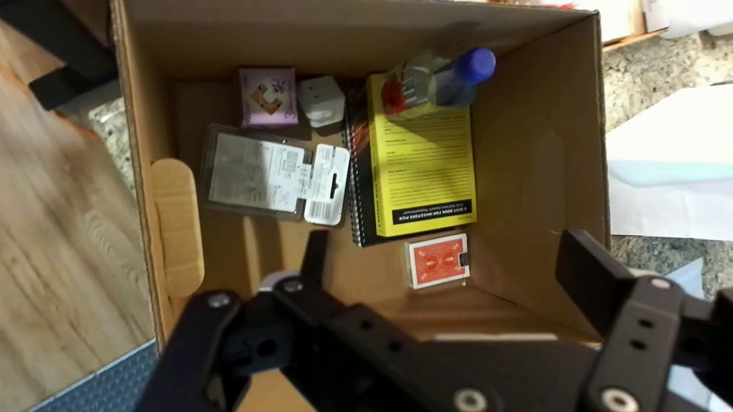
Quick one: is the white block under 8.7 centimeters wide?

Yes

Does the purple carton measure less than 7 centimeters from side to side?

Yes

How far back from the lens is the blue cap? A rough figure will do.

37 centimeters

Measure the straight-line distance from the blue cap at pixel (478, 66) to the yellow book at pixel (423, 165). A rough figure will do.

20 centimeters

